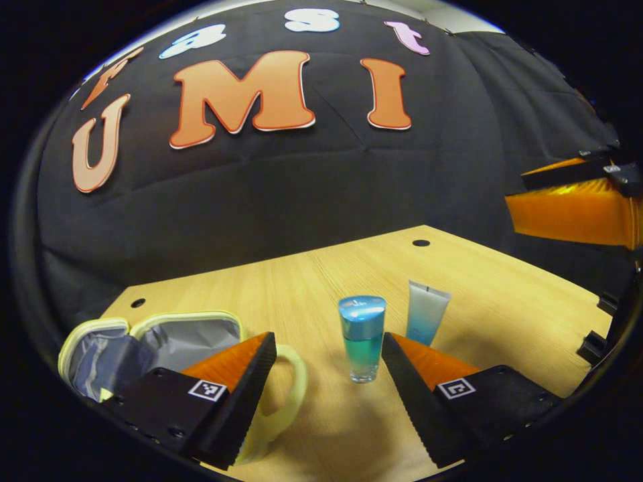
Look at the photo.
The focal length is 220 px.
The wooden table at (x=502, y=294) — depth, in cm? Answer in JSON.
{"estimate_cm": 31.8}
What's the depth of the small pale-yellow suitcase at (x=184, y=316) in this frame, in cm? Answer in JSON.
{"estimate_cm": 27.7}
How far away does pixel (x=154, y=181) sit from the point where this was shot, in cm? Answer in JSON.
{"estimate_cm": 42.5}
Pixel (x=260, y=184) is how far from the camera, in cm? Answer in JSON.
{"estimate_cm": 52.3}
